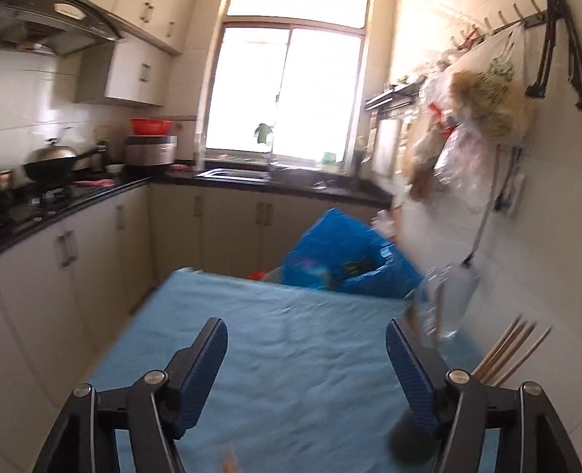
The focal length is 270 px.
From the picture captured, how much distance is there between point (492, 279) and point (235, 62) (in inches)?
86.05

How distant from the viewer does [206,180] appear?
4.871 feet

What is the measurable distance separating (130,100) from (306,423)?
188.9 centimetres

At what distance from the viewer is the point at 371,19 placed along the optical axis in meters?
1.575

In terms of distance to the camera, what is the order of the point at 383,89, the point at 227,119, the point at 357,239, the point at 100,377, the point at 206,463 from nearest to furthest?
the point at 206,463 < the point at 100,377 < the point at 357,239 < the point at 383,89 < the point at 227,119

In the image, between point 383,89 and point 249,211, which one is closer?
point 249,211

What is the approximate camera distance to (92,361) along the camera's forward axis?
38.11 inches

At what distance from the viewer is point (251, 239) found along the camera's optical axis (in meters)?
1.587

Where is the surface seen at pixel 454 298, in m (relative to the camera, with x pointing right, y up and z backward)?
(0.334, -0.125, -0.476)

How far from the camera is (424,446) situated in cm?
21.6

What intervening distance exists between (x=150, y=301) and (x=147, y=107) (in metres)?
1.939

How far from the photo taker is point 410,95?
47.08 inches

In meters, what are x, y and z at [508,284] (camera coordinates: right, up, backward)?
(0.541, -0.115, -0.515)

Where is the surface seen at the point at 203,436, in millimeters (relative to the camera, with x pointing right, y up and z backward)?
(-113, -242, -256)

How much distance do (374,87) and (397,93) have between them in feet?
2.134

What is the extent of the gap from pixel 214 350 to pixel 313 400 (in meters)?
0.313

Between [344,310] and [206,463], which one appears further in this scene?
[344,310]

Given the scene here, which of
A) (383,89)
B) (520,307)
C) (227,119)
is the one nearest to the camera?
(520,307)

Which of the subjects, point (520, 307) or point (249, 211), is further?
point (249, 211)

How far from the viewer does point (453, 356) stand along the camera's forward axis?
1.443 feet

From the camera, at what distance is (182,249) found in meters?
1.633

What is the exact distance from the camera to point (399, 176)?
1399 millimetres

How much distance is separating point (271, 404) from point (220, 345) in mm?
288
